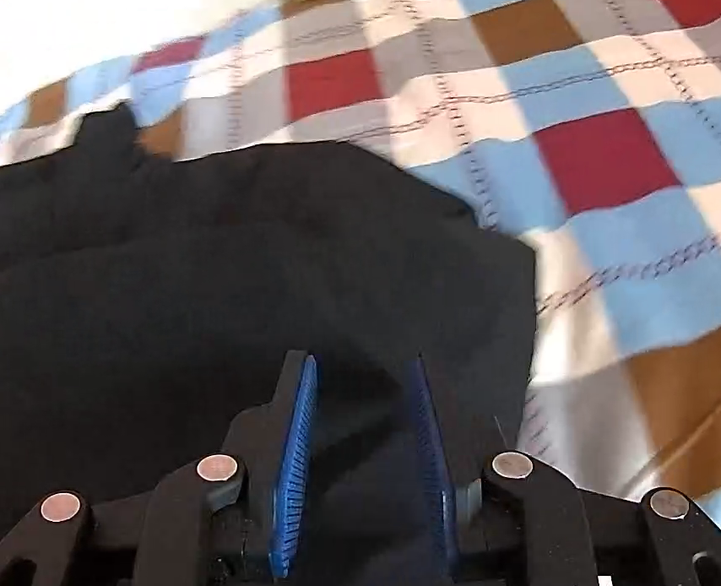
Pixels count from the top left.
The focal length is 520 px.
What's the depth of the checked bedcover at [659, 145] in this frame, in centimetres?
Its depth is about 25.0 centimetres.
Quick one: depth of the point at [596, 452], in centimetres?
It's about 18.0 centimetres away.
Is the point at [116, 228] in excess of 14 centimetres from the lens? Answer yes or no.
yes
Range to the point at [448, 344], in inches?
The depth is 6.3 inches.
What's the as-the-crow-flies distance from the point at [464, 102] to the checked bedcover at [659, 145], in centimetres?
approx 12.8 centimetres
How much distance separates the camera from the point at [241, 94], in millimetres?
Estimated at 376 millimetres.
